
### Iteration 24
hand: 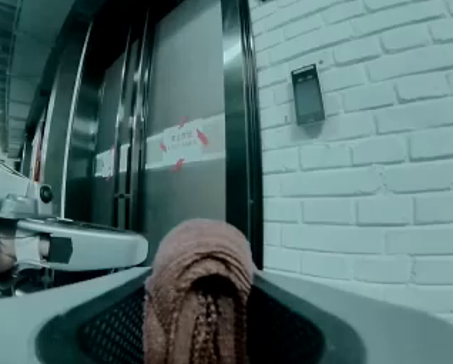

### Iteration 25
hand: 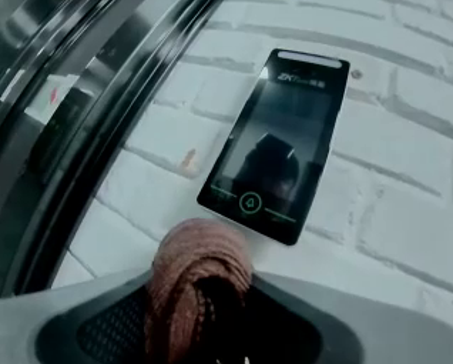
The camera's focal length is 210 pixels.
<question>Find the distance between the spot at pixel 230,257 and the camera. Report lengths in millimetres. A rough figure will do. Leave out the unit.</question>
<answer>85</answer>
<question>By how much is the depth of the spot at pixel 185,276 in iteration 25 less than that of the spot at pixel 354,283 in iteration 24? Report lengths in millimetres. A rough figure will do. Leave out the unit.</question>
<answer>371</answer>
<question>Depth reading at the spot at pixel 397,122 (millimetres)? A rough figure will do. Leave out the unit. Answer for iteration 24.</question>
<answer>404</answer>
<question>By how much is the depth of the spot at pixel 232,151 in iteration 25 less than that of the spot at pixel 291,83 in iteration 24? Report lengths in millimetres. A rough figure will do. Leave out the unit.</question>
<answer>403</answer>
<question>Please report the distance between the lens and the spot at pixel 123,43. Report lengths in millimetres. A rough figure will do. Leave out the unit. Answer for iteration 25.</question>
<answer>209</answer>
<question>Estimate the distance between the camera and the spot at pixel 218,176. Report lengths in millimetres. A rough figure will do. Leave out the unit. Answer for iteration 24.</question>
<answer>910</answer>
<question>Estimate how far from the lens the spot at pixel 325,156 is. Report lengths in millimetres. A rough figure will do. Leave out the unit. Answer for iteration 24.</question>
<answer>503</answer>
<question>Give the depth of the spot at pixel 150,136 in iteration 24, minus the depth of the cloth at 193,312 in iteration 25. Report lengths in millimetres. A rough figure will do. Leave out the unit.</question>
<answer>1175</answer>
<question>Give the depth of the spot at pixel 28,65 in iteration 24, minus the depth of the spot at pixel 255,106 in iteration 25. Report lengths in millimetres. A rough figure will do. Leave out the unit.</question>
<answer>2029</answer>
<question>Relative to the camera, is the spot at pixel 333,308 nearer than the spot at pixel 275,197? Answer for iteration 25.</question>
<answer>Yes</answer>
